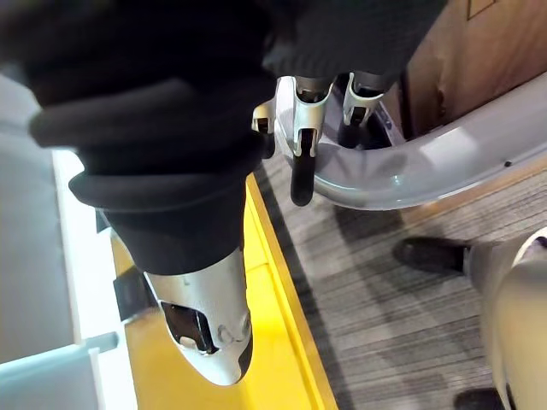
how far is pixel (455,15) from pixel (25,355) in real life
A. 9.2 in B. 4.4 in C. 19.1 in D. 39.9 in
D. 39.9 in
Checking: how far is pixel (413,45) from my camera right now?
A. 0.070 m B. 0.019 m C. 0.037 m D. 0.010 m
A. 0.070 m
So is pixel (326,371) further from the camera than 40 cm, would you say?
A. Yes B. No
A. Yes
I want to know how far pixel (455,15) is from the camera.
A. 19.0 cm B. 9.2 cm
B. 9.2 cm
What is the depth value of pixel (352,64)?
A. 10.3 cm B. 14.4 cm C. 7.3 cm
C. 7.3 cm
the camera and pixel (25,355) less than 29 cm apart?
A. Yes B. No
B. No
